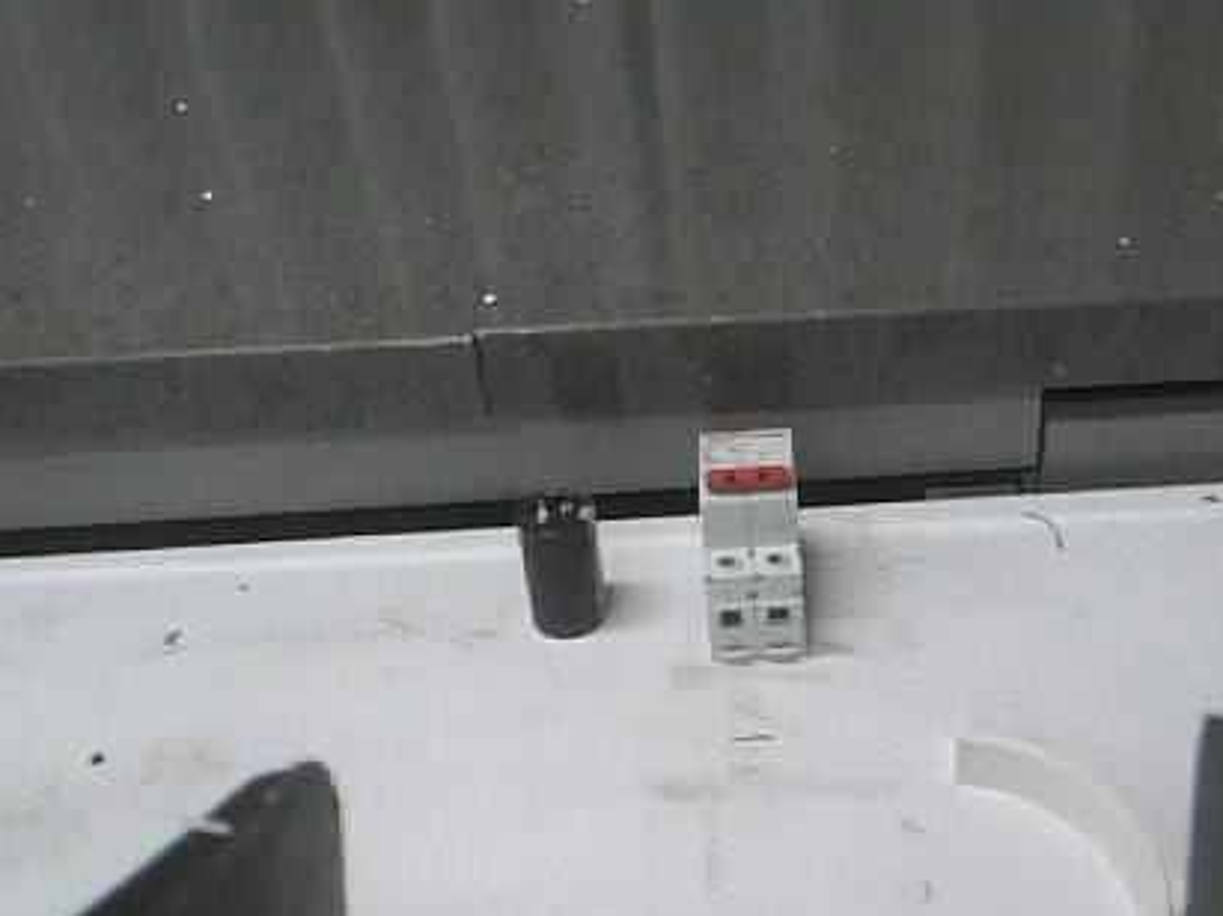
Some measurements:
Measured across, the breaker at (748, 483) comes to three centimetres.
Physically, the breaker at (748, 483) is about eight centimetres in length.
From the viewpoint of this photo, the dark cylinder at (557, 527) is fifty-four centimetres away.
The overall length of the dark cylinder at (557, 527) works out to six centimetres.
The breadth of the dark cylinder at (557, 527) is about three centimetres.
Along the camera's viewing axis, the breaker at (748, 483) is fifty-two centimetres out.
